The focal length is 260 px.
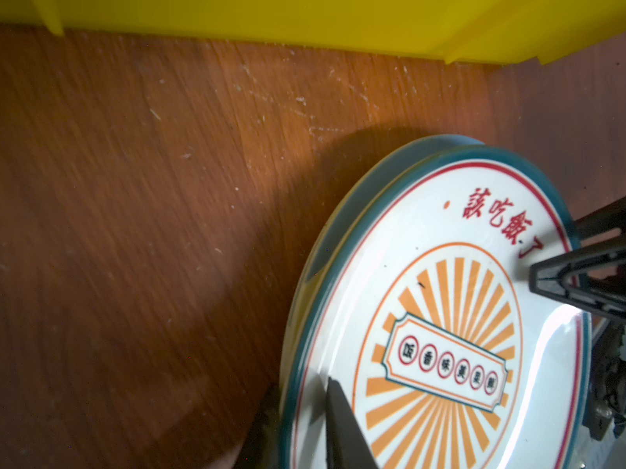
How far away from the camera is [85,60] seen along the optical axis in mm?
78

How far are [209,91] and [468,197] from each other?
4.71 inches

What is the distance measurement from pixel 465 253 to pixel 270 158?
0.107 m

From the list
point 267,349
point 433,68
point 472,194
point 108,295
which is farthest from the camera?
point 433,68

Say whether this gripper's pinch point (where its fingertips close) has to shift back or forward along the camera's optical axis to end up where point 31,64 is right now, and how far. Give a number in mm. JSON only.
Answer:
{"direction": "back", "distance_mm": 20}

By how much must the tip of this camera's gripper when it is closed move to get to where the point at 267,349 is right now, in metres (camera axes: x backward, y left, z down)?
(-0.013, 0.015, -0.010)

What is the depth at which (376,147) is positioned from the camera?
132 millimetres

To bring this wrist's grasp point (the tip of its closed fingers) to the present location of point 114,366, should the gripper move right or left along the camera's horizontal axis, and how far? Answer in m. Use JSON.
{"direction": "left", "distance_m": 0.060}

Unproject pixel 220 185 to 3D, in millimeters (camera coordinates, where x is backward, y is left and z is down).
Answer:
(-97, 34, -17)

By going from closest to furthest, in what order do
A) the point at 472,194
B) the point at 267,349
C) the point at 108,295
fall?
the point at 108,295, the point at 267,349, the point at 472,194

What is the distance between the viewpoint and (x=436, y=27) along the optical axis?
0.379ft

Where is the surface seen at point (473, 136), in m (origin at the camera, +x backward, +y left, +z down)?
(-0.171, -0.100, -0.057)

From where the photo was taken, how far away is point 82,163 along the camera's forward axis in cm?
7.8

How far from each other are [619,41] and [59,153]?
0.466 meters

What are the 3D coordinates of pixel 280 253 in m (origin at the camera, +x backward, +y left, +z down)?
(-0.108, 0.014, 0.008)

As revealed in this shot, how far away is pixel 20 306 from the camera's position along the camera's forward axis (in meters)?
0.071

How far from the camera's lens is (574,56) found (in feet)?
0.778

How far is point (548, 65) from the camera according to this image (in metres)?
0.216

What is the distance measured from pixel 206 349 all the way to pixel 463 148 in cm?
12.9

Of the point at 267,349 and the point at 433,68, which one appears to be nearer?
the point at 267,349

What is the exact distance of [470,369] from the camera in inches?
5.67

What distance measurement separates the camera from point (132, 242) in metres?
0.084

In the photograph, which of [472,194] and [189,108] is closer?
[189,108]

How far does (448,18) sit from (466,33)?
0.021 m

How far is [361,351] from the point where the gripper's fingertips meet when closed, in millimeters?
29

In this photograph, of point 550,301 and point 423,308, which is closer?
point 423,308

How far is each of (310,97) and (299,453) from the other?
0.126 m
